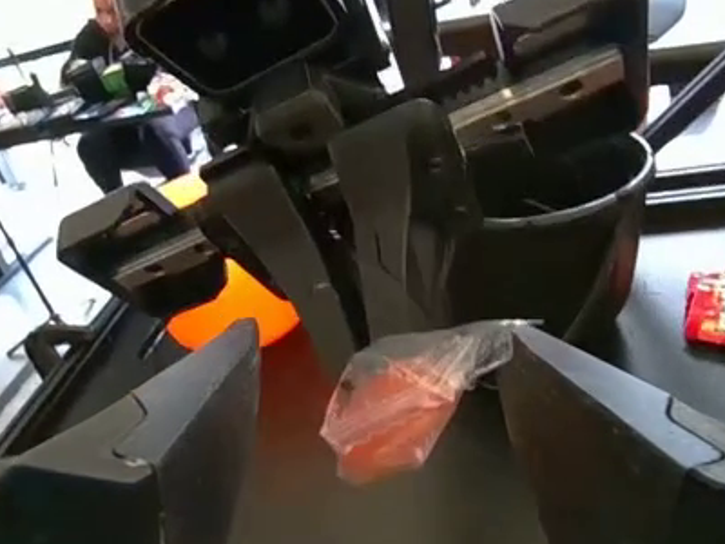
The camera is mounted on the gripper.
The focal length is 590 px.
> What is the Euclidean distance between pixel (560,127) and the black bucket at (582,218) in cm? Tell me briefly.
The straight-line distance between pixel (560,127) and the black bucket at (582,218) is 20.6 cm.
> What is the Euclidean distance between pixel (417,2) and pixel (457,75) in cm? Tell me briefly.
The straight-line distance between pixel (417,2) and pixel (457,75) is 38.2 cm.
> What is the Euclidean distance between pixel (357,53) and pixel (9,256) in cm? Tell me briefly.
The straight-line distance between pixel (357,53) and pixel (9,256) is 320.4 cm.
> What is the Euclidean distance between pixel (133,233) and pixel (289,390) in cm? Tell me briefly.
The straight-line distance between pixel (133,233) and pixel (289,390) is 32.6 cm.
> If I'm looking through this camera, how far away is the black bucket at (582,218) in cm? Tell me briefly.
From the viewpoint of this photo, the black bucket at (582,218) is 37.6 cm away.
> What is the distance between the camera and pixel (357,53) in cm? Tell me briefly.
From where the picture was taken, pixel (357,53) is about 17.4 cm away.
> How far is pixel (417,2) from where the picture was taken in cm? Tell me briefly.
The estimated depth of pixel (417,2) from the camera is 50.8 cm.
